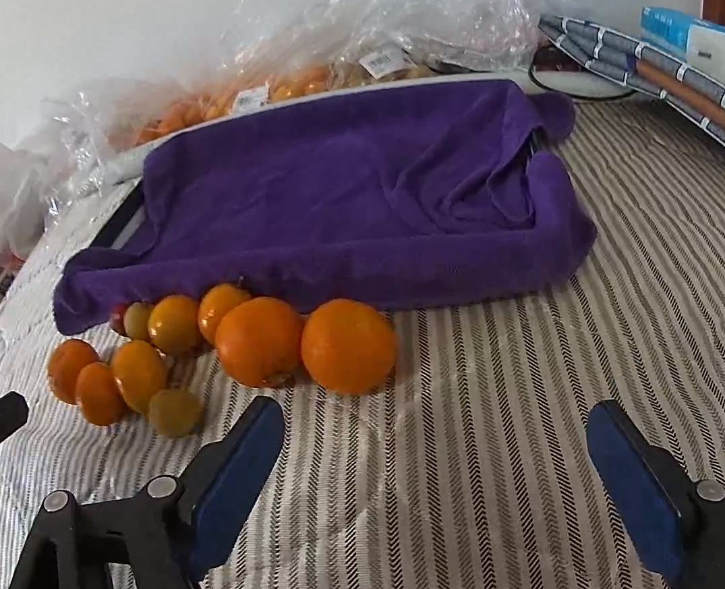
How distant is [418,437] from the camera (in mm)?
159

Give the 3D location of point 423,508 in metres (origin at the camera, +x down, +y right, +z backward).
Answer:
(0.079, 0.020, -0.138)

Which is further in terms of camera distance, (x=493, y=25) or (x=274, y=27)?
(x=274, y=27)

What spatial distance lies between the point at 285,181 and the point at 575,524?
29.1 cm

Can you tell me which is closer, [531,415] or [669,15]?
[531,415]

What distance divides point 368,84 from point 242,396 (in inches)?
12.50

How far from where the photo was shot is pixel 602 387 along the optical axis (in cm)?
14.9

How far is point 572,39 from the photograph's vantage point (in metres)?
0.30

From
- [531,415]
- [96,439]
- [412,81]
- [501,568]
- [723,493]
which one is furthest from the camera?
[412,81]

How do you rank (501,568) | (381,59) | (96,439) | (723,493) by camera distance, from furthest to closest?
(381,59) > (96,439) > (501,568) > (723,493)

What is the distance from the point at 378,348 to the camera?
0.543ft

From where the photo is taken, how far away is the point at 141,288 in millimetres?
233

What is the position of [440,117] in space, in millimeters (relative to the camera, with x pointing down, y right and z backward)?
(-144, 60, -311)

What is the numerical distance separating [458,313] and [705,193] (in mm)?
200

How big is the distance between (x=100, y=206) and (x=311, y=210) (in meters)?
0.32

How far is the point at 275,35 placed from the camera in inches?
16.85

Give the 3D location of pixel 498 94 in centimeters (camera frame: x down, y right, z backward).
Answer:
(-15.9, 10.2, -28.9)

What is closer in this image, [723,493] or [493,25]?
[723,493]

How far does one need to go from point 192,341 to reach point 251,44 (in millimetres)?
403

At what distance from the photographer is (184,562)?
0.06 metres

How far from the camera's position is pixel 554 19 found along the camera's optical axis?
29.8cm

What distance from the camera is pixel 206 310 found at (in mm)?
203

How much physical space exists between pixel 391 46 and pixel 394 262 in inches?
12.22
